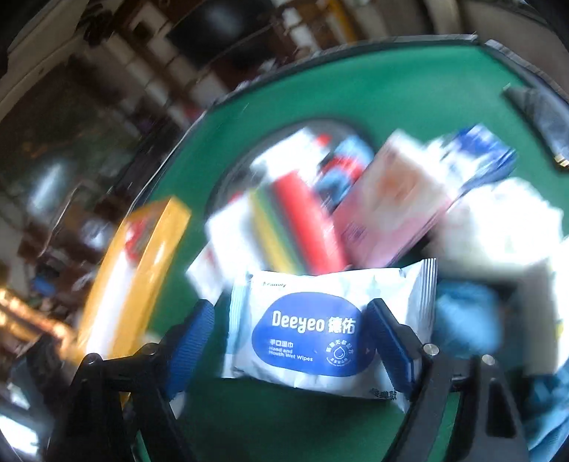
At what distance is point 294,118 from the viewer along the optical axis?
32.5 centimetres

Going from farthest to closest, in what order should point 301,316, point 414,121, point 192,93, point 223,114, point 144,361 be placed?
point 192,93
point 223,114
point 414,121
point 301,316
point 144,361

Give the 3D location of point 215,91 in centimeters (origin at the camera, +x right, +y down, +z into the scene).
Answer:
(-86.8, -175.9, 239.5)

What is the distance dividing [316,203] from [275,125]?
24.0 centimetres

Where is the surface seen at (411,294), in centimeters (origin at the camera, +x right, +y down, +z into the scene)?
(6.9, 3.4, 10.8)

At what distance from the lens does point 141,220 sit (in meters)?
0.33

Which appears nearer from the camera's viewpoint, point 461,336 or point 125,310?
point 461,336

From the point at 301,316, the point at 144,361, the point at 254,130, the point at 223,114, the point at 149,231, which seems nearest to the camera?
the point at 144,361

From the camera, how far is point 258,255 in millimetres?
176

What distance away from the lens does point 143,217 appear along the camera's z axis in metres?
0.32

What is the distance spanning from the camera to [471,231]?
89mm

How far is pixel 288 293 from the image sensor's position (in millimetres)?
132

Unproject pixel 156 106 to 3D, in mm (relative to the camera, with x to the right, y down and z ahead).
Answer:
(-1862, -1845, 2586)

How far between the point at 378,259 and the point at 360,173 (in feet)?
0.24

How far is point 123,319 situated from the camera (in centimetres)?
21.6

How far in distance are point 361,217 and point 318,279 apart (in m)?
0.05

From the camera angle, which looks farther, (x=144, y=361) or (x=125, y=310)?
(x=125, y=310)

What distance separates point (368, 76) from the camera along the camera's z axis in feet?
1.01

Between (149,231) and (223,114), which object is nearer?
(149,231)

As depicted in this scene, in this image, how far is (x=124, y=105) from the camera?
244.9cm

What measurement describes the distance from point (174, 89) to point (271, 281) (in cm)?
328.0

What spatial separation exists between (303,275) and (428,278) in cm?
7.3

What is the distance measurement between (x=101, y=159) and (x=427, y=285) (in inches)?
138.52
